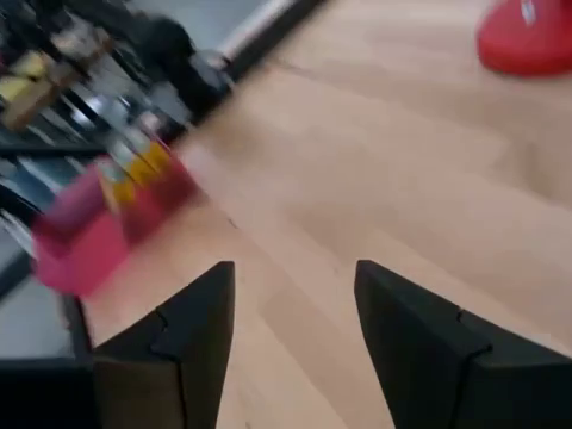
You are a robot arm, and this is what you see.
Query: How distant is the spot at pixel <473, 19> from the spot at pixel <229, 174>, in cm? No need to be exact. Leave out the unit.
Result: 37
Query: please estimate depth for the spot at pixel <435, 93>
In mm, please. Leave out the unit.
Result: 453
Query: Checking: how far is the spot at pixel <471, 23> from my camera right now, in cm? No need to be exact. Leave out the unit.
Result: 50
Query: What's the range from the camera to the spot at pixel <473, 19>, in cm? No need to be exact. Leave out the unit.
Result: 50
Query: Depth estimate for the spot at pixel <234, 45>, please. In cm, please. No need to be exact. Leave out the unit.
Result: 79
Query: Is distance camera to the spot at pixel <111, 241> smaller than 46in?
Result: yes
